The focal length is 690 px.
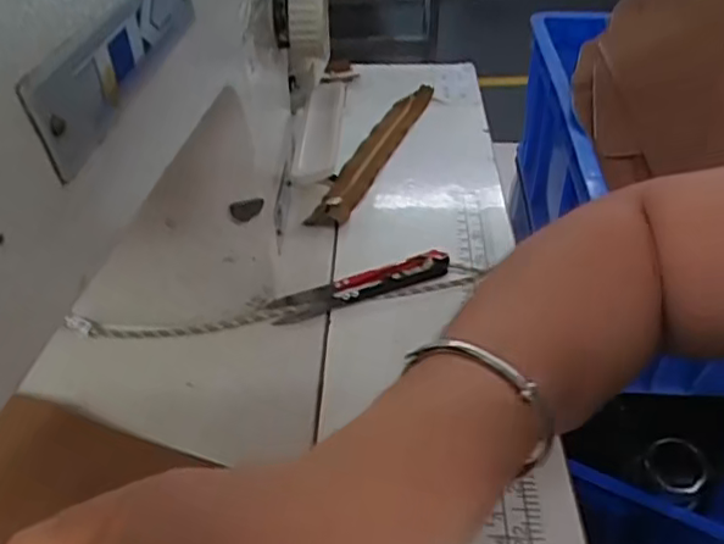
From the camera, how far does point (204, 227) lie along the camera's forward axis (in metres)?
0.331

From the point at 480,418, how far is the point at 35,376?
225 millimetres

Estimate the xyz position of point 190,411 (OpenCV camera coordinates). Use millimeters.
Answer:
(-82, 67, 330)

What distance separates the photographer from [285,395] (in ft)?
1.111

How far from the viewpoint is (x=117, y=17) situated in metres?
0.181

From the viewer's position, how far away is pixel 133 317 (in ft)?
1.194

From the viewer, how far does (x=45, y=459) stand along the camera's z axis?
302mm

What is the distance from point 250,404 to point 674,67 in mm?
484

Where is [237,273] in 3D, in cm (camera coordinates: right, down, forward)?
(-6.5, 0.1, 35.6)

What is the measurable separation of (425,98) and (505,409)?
382 millimetres

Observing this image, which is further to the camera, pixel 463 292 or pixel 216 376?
pixel 463 292

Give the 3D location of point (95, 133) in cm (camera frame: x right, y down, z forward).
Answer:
(-6.4, -3.3, 16.6)

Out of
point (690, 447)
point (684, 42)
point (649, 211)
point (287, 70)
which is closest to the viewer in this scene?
point (649, 211)

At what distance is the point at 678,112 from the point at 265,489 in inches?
23.55

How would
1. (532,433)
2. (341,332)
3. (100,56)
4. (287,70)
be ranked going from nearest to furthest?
1. (100,56)
2. (532,433)
3. (341,332)
4. (287,70)

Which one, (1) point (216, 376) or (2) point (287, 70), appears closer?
(1) point (216, 376)

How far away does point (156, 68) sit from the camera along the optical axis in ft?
0.675

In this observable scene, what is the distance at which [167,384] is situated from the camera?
34.0cm

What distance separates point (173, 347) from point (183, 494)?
15.9cm

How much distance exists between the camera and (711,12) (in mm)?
571

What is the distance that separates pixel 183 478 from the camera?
0.711 feet

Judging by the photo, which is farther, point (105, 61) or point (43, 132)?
point (105, 61)

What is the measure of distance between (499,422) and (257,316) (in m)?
0.171
